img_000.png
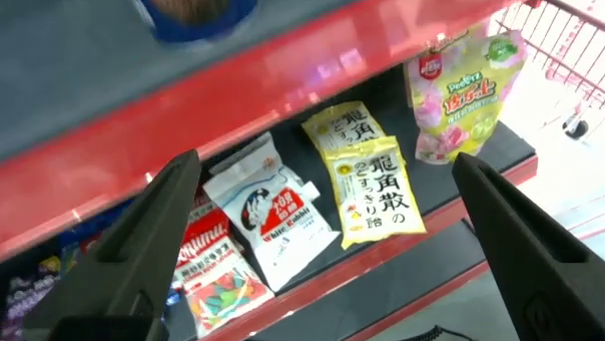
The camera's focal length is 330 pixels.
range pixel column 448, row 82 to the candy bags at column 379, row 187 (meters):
0.191
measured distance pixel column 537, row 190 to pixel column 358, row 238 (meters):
0.802
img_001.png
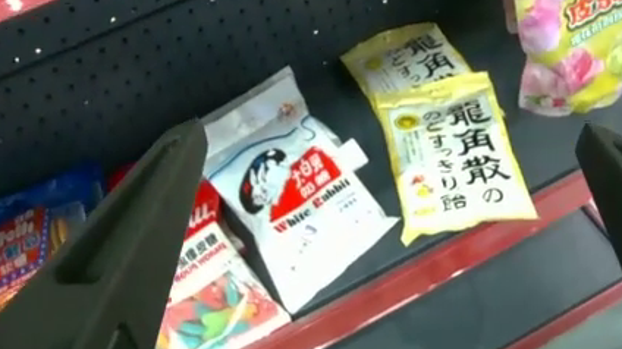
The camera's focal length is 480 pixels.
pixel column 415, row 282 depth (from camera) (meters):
0.482
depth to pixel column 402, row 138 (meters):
0.520
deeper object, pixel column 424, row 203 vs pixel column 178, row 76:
pixel column 178, row 76
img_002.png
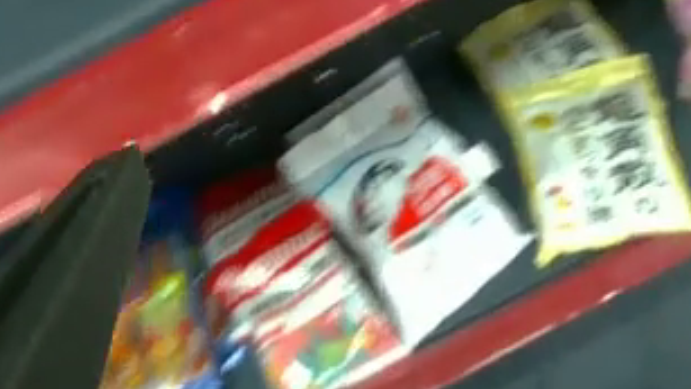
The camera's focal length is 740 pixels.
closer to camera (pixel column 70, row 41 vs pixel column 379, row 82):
pixel column 70, row 41
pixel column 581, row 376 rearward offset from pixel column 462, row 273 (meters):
0.322
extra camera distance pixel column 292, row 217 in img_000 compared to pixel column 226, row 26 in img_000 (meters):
0.367
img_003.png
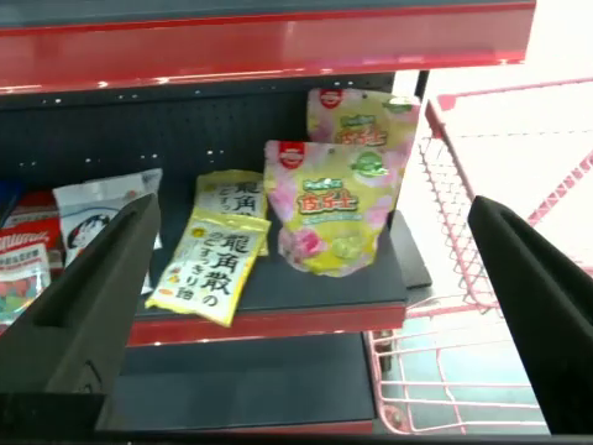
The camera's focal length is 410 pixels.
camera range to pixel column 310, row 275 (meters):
0.627
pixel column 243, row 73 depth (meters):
0.280
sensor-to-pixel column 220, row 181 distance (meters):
0.730
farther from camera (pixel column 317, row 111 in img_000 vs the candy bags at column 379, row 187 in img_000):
pixel column 317, row 111 in img_000
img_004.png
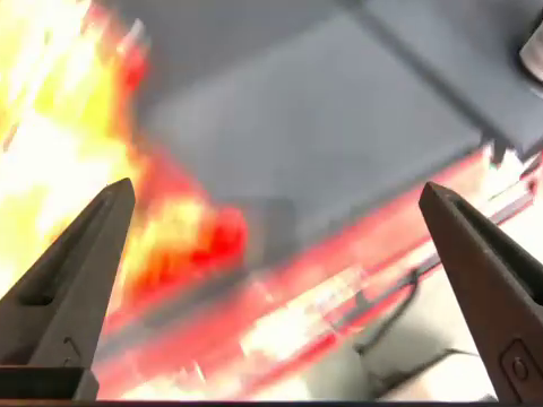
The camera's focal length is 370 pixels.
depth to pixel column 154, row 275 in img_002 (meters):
0.724
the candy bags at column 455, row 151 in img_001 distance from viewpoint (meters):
0.497
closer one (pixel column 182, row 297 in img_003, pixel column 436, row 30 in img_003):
pixel column 436, row 30 in img_003
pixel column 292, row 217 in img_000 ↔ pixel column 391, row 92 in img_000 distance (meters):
0.346
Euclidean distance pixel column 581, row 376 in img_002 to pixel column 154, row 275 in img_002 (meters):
0.572
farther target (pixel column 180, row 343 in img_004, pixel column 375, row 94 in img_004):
pixel column 375, row 94 in img_004
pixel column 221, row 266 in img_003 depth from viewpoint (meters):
0.604
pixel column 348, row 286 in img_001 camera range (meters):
0.473
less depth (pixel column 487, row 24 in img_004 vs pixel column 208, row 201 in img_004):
pixel column 208, row 201 in img_004
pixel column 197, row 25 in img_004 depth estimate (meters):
0.283
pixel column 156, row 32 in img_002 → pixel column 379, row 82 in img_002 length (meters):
0.482
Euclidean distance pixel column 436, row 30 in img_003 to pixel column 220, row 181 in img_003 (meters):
0.506
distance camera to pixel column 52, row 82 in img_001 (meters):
0.527
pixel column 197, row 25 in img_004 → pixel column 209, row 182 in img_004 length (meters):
0.137
